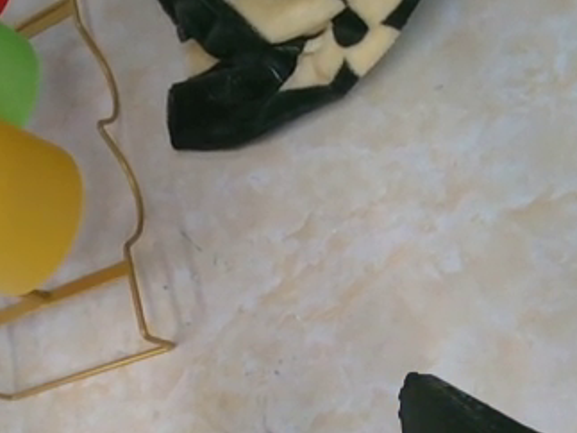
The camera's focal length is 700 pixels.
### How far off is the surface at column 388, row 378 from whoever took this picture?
17.4 inches.

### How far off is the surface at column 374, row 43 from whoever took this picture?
18.4 inches.

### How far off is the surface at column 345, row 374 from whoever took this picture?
17.8 inches.

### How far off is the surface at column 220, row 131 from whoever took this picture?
20.6 inches.

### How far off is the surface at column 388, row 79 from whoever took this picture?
19.9 inches.

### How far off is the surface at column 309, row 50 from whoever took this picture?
19.5 inches.

